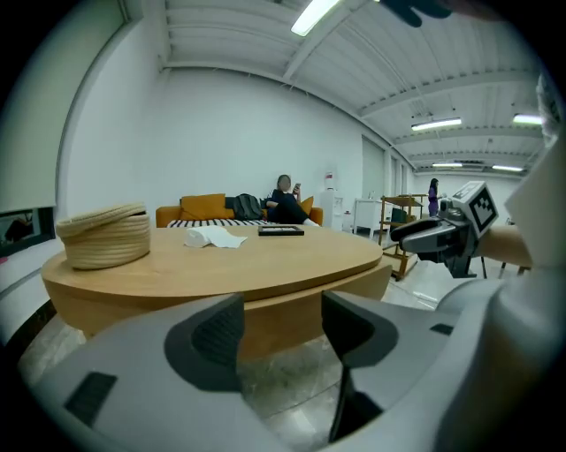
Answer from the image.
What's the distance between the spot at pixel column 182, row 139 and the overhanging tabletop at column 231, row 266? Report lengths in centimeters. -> 197.5cm
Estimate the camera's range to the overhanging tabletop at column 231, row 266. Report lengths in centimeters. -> 20.0cm
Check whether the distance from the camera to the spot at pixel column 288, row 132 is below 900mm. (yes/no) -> No
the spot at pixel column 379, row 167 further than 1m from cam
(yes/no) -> Yes
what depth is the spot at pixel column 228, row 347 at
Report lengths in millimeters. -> 65mm
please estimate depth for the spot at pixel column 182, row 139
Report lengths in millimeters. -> 1261mm
